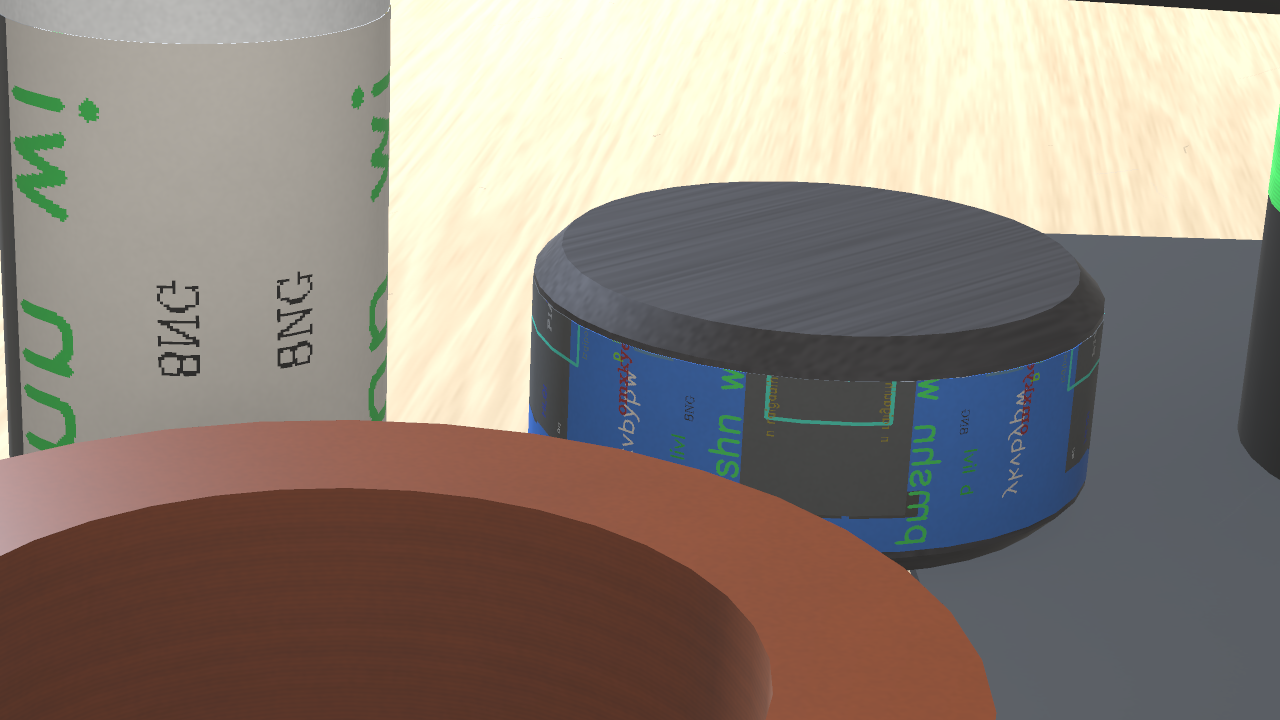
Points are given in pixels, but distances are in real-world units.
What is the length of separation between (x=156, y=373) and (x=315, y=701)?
0.144 ft

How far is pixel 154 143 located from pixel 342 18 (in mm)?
25

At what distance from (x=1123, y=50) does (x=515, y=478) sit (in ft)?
1.54

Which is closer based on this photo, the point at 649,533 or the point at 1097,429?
the point at 649,533

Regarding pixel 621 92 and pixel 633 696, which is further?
pixel 621 92

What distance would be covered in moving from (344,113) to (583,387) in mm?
85

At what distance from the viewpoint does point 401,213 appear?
51.3cm

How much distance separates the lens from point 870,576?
0.24 metres

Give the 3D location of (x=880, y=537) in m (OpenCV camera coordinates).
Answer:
(0.033, 0.024, 0.343)

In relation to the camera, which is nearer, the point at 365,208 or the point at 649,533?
the point at 649,533

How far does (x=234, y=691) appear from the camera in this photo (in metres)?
0.26

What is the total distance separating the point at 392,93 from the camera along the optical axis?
0.61 metres

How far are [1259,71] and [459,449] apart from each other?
460 millimetres

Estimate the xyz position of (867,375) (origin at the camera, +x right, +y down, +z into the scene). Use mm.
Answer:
(30, 2, 335)

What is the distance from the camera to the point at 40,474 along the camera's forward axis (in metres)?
0.25

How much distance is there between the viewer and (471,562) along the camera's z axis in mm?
254

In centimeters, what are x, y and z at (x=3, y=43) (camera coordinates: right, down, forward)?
(-7.0, -3.5, 27.7)

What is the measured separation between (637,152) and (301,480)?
0.32m

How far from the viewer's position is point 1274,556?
36.1cm

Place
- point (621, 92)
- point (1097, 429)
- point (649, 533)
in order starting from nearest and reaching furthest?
point (649, 533) → point (1097, 429) → point (621, 92)

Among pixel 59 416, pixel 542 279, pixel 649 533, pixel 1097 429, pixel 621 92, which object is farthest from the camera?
pixel 621 92

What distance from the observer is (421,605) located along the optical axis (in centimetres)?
25.6

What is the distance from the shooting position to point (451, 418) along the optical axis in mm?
405
